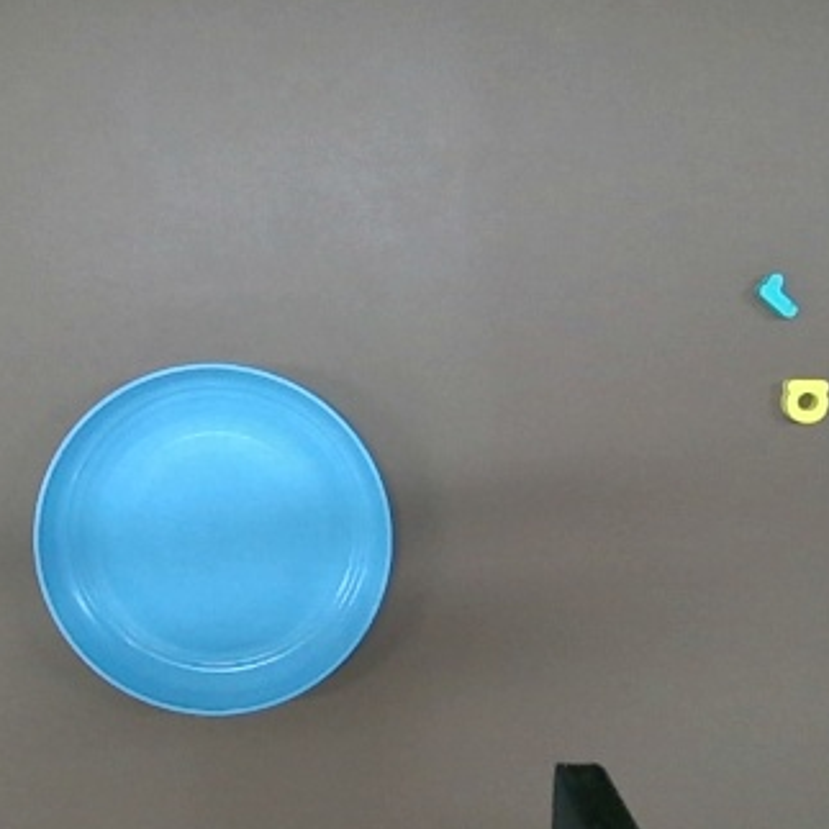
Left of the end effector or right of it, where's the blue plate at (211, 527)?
Left.

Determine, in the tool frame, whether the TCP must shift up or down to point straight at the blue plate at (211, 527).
Down.

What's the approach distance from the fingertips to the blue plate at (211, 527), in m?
Approximately 0.404 m.

